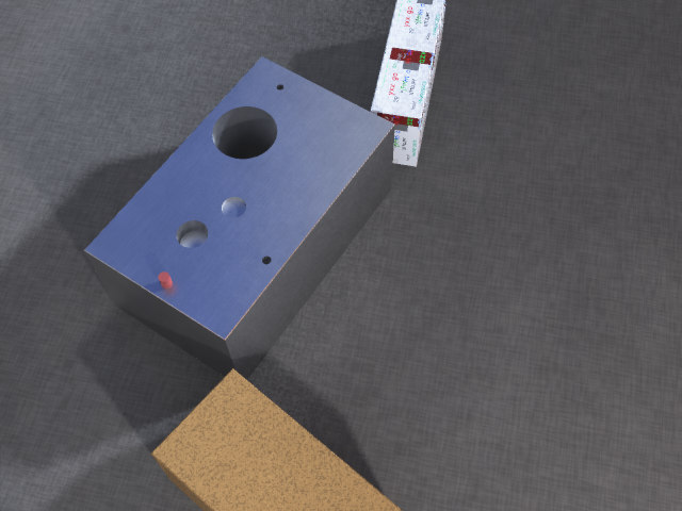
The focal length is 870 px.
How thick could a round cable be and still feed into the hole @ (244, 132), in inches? 1.7
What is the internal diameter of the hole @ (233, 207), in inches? 0.6
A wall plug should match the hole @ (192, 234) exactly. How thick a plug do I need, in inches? 0.8
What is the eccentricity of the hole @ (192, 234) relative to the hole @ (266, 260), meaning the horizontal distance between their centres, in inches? 2.0
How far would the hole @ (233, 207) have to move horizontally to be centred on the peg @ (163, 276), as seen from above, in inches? 2.6
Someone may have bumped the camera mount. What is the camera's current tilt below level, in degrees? 61
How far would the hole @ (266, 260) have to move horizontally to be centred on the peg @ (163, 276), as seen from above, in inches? 2.4
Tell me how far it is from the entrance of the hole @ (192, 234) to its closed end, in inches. 0.5
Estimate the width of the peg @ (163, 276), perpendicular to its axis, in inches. 0.3
